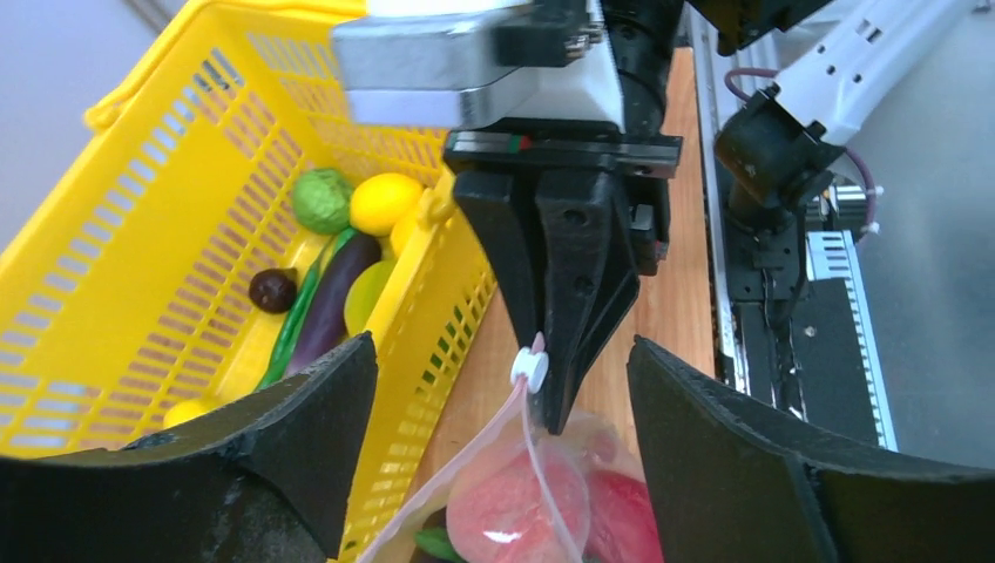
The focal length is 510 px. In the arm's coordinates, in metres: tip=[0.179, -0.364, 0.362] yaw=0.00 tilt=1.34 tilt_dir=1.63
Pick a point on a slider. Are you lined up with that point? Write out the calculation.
Slider: at (530, 370)
Where the gripper would land if lowered straight down: (531, 384)
Offset right in the image ~ 0.000 m
Offset up in the image ~ 0.005 m
Image right, in the arm's axes = (cos(yaw), sin(yaw)) = (cos(0.00), sin(0.00)) = (1.000, 0.000)
Image up, in the arm's axes = (-sin(yaw), cos(yaw)) = (0.000, 1.000)
Move = offset right * image right + offset up * image up = 0.000 * (1.000, 0.000) + 0.005 * (0.000, 1.000) = (0.000, 0.005) m
Goal = tip + move = (0.179, -0.364) + (0.000, 0.005) = (0.179, -0.359) m
Length of the move = sqrt(0.000**2 + 0.005**2) = 0.005 m
Lined up (within 0.02 m)? 0.005 < 0.02, so yes
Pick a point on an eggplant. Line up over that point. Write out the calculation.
Eggplant: at (334, 293)
Where the gripper would land if lowered straight down: (531, 384)
Offset right in the image ~ -0.247 m
Offset up in the image ~ 0.165 m
Image right, in the arm's axes = (cos(yaw), sin(yaw)) = (cos(0.00), sin(0.00)) = (1.000, 0.000)
Image up, in the arm's axes = (-sin(yaw), cos(yaw)) = (0.000, 1.000)
Move = offset right * image right + offset up * image up = -0.247 * (1.000, 0.000) + 0.165 * (0.000, 1.000) = (-0.247, 0.165) m
Goal = tip + move = (0.179, -0.364) + (-0.247, 0.165) = (-0.068, -0.199) m
Length of the move = sqrt((-0.247)**2 + 0.165**2) = 0.297 m
Lined up already (within 0.02 m)? 0.297 >= 0.02, so no
